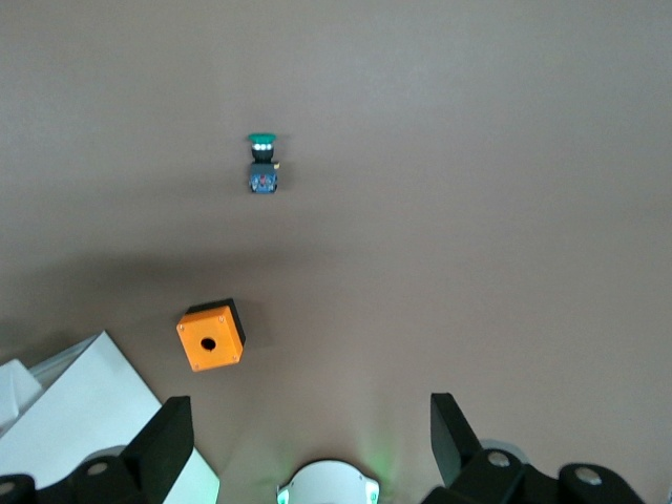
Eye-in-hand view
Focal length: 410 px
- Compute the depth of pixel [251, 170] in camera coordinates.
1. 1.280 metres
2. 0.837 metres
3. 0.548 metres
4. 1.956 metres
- 3
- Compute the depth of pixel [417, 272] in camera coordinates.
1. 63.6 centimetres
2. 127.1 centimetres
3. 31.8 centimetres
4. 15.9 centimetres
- 1
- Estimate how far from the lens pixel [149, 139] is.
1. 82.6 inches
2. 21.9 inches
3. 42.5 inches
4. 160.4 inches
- 2
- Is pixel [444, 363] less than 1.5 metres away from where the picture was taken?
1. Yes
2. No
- 1
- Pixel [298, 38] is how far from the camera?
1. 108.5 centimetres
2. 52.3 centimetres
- 2
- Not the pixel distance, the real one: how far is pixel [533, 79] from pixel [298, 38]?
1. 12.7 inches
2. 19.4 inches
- 1
